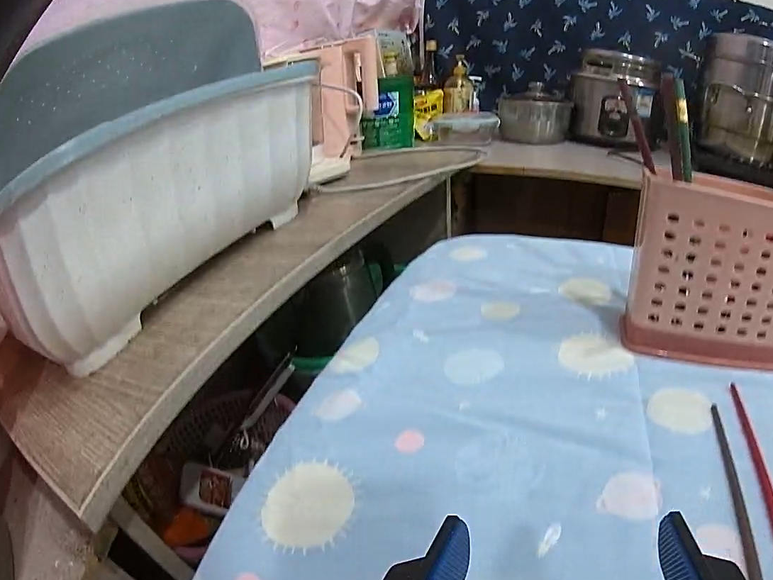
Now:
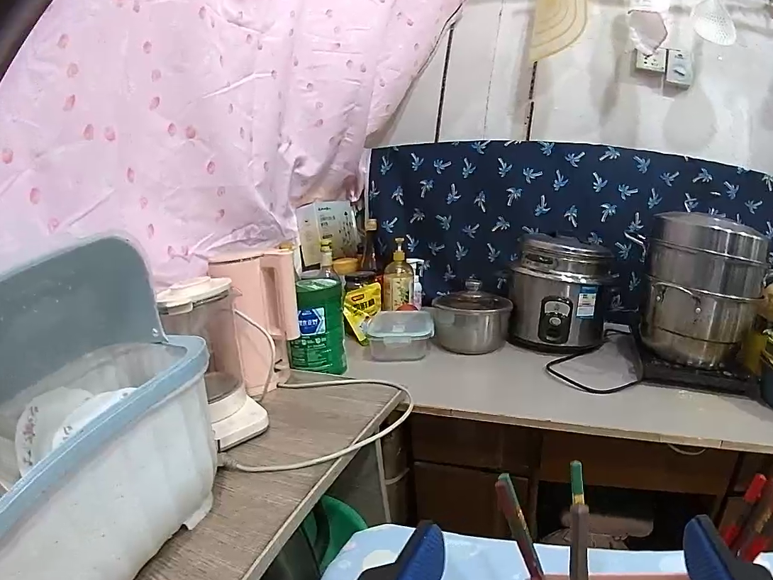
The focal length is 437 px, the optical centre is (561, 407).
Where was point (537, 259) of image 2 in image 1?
[598, 64]
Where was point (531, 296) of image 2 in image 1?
[591, 95]
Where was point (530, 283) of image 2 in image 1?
[590, 84]
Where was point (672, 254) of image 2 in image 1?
[725, 63]
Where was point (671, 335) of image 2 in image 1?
[725, 132]
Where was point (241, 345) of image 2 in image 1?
[323, 112]
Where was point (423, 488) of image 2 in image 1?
hidden
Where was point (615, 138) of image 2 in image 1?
out of view
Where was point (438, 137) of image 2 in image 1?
out of view
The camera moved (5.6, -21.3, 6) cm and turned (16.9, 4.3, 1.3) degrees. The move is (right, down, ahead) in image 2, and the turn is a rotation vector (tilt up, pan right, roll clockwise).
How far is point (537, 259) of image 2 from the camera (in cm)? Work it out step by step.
Match in image 1: (598, 64)
Lens distortion: too large to triangulate
Depth ≈ 94.5 cm
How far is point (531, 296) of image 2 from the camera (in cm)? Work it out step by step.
Match in image 1: (591, 95)
Lens distortion: too large to triangulate
Depth ≈ 96.8 cm
